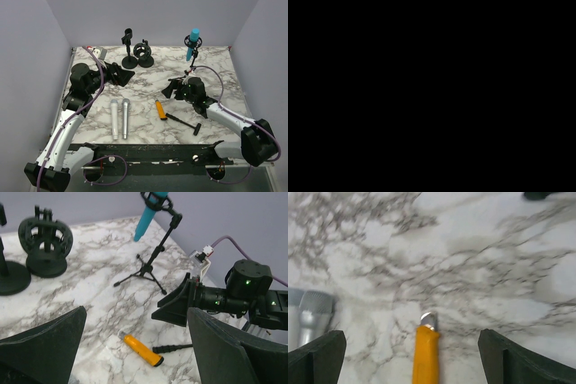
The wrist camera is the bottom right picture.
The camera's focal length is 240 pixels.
Question: Side offset from my fingertips to the orange utility knife located at (425, 383)?
Answer: right by 0.011 m

